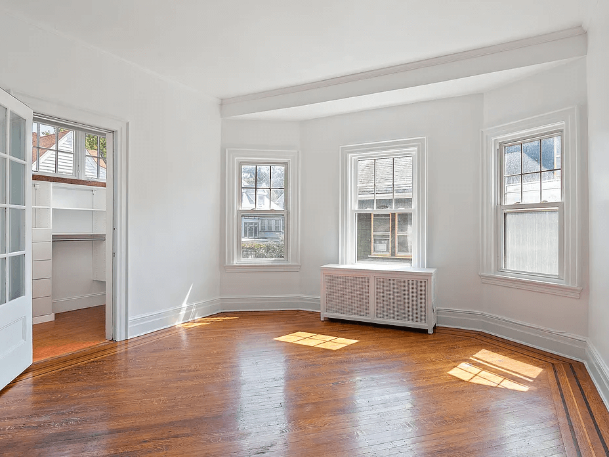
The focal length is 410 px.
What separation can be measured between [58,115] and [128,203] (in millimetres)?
1041

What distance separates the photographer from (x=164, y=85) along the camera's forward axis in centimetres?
484

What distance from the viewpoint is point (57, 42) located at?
378 centimetres

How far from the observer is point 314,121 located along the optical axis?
18.9ft

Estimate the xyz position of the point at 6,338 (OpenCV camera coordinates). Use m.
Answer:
(-2.22, 0.82, 3.17)

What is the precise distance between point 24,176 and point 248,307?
10.5ft

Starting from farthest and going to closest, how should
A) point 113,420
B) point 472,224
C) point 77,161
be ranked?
point 77,161
point 472,224
point 113,420

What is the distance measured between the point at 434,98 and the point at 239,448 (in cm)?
418

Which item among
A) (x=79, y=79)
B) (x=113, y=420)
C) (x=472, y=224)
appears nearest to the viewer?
(x=113, y=420)

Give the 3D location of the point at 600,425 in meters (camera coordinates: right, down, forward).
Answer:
(1.80, 1.19, 2.46)

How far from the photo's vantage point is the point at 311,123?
578 cm

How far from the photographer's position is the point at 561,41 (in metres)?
3.60

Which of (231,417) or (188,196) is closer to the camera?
(231,417)

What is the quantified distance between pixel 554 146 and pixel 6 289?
16.1 feet

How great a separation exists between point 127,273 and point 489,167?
4.08 metres

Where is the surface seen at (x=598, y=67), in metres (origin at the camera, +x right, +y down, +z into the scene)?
(2.23, -1.22, 3.04)

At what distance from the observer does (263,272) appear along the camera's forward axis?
5.84 m

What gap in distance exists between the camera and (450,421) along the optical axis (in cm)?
254

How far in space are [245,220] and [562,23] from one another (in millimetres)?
4219

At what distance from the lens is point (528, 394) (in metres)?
2.91

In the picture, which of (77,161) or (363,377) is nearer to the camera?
(363,377)

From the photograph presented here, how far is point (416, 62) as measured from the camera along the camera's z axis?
4.30 meters
